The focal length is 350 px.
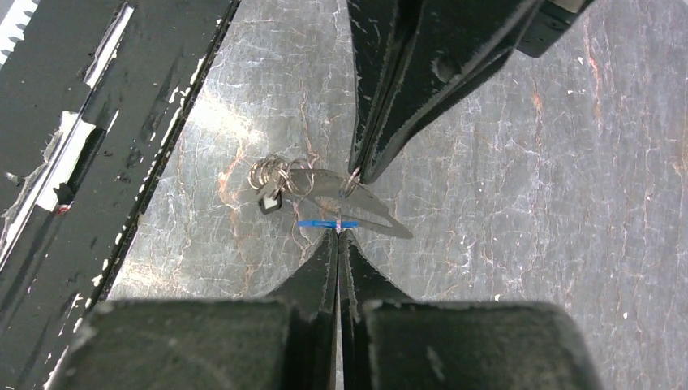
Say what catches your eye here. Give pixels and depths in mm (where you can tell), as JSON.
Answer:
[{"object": "blue-tagged key", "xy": [327, 223]}, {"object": "flat grey keyring", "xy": [374, 214]}, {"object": "black-headed key", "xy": [267, 202], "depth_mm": 297}]

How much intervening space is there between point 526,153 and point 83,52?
0.432m

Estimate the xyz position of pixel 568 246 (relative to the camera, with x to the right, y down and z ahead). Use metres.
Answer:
(0.268, 0.060, 0.413)

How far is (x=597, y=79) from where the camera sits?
44.4cm

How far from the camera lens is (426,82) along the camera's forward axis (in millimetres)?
104

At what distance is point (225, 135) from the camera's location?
0.969ft

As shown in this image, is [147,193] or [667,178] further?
[667,178]

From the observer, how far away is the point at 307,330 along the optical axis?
43 millimetres

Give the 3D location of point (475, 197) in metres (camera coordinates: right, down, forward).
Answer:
(0.142, 0.001, 0.373)

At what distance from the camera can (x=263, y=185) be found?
0.986 feet

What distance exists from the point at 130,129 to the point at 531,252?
1.358 feet

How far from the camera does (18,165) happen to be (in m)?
0.246

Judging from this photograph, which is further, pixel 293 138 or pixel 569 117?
pixel 569 117

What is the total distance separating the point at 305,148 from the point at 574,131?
0.336 metres

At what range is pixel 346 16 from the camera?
337 mm

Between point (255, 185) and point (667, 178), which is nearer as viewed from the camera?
point (255, 185)

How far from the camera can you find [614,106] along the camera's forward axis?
0.452m

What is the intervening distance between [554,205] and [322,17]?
332mm
